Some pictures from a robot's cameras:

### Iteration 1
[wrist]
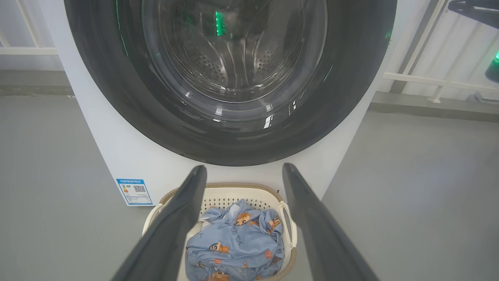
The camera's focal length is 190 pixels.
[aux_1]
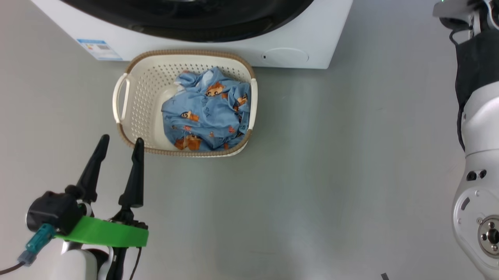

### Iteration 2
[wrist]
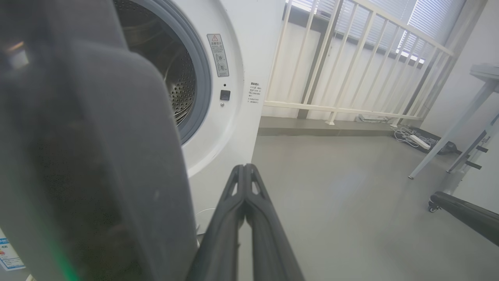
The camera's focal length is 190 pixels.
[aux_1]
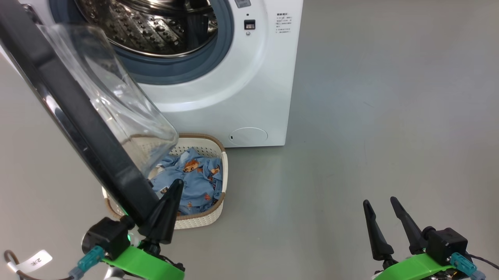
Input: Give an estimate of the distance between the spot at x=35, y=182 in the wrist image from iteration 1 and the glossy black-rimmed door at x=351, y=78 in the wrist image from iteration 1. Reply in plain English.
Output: 35.4 in or so.
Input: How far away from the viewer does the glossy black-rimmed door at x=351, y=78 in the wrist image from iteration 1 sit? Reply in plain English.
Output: 12.8 in, roughly.
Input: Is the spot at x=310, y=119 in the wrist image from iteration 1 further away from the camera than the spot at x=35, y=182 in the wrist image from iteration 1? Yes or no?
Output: No.
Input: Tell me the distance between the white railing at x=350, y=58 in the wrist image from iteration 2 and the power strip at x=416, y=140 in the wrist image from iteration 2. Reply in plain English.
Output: Estimated: 44.3 in.
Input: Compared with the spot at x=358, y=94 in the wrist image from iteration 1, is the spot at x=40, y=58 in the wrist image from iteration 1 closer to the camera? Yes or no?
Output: No.
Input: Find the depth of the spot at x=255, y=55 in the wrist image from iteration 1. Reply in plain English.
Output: Around 14.8 in.
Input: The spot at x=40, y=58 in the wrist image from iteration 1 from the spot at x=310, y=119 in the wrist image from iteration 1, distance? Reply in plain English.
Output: About 60.4 in, straight-line.
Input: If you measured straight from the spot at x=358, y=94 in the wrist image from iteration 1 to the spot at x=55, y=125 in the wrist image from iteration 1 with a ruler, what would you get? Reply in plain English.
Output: Looks like 45.0 in.
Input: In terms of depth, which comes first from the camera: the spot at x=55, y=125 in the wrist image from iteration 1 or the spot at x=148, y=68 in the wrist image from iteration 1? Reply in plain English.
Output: The spot at x=148, y=68 in the wrist image from iteration 1 is in front.
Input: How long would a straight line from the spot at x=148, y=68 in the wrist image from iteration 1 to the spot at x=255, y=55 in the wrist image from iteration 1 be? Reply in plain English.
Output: Straight line: 7.6 in.
